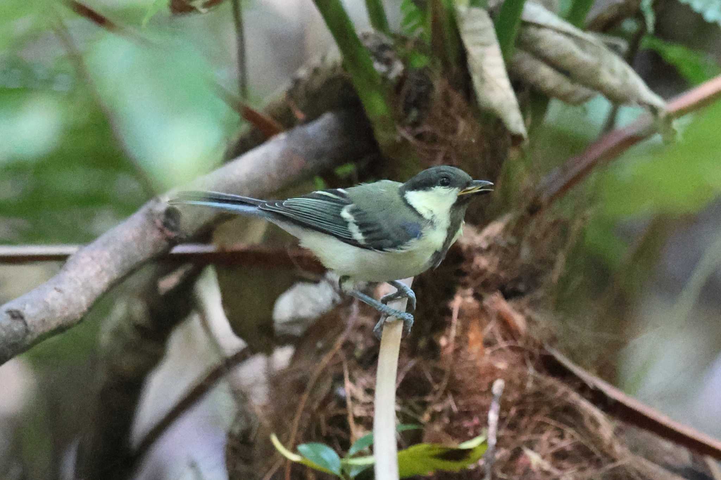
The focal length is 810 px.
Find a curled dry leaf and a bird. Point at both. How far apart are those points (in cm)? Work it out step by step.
Curled dry leaf: at (489, 68), depth ≈ 37.9 cm
Bird: at (370, 229), depth ≈ 33.6 cm
Gap in the image plane ≈ 9.4 cm
Depth gap = 37.9 − 33.6 = 4.3 cm
Distance = √(gap in the image plane² + depth gap²) = √(9.4² + 4.3²) = 10.3 cm
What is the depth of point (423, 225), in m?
0.323
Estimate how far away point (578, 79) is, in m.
0.402
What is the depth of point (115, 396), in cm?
49.3
